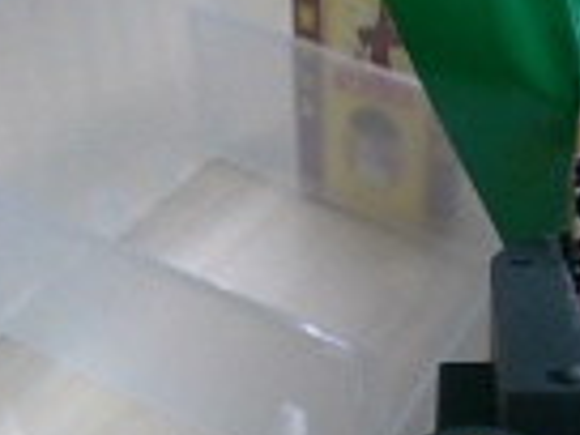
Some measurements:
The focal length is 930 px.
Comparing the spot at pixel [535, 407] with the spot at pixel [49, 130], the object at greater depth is the spot at pixel [49, 130].
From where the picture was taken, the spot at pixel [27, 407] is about 26.6 cm away.
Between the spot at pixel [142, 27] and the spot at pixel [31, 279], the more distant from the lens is the spot at pixel [142, 27].
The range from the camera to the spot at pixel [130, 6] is 29.6 cm.
